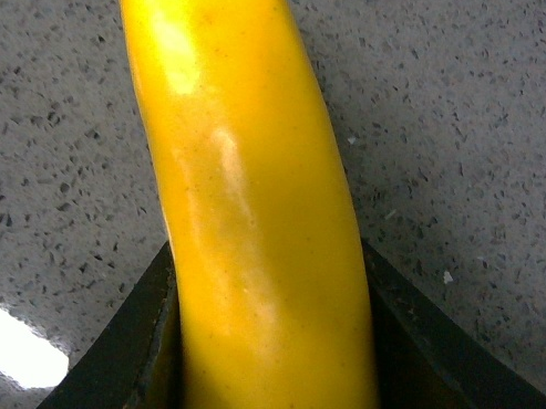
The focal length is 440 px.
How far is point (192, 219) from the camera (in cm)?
7.4
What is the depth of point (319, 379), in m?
0.068
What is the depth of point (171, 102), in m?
0.077
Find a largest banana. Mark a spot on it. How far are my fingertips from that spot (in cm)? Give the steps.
Where the fingertips would meet: at (245, 247), depth ≈ 10.0 cm
Largest banana: at (256, 198), depth ≈ 7.2 cm
Forward = object depth - fingertip depth = 7.2 - 10.0 = -2.8 cm
Right of the fingertips ≈ -0.1 cm
Down from the fingertips ≈ -1.4 cm
Distance = √(forward² + right² + down²) = √((-2.8)² + (-0.1)² + (-1.4)²) = 3.1 cm
